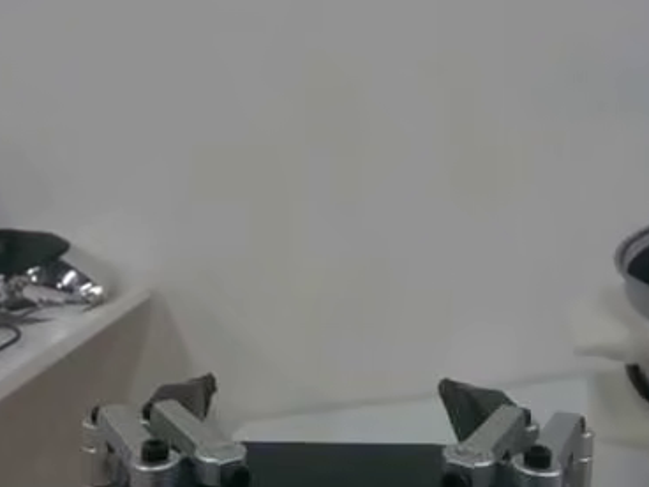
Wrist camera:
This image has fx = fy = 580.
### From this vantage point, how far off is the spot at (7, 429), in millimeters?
~838 millimeters

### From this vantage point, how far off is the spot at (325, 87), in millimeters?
~677 millimeters

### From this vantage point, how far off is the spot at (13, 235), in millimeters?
~696 millimeters

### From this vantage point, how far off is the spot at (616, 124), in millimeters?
~637 millimeters

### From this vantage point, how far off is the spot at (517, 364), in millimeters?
~706 millimeters

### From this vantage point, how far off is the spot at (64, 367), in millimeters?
~800 millimeters

